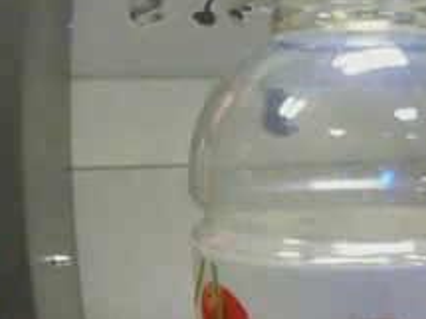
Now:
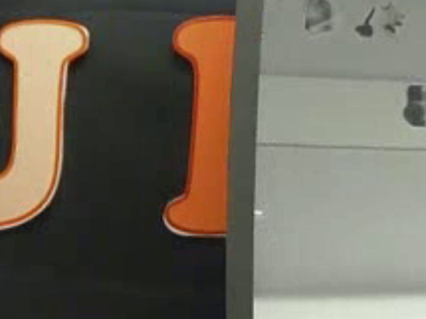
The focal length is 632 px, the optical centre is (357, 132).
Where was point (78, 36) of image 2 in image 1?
out of view
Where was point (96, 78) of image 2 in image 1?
out of view
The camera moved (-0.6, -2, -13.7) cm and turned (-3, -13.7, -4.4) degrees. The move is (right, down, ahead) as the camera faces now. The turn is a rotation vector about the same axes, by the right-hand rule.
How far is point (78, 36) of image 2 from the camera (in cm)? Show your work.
Match in image 1: out of view, so can't triangulate
Estimated depth ≈ 77.2 cm
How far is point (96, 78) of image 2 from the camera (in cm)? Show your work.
Match in image 1: out of view, so can't triangulate
Estimated depth ≈ 77.0 cm
